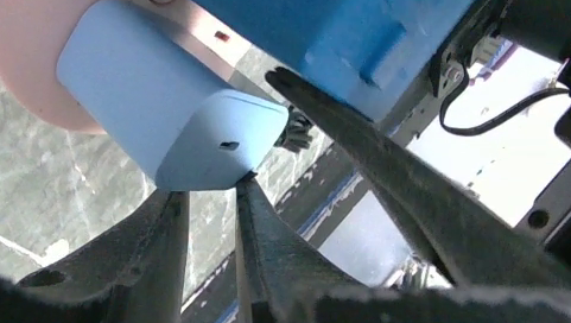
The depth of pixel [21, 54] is 10.9 cm.
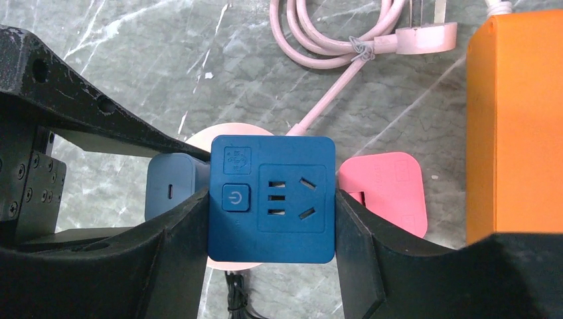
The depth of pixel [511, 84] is 14.8 cm.
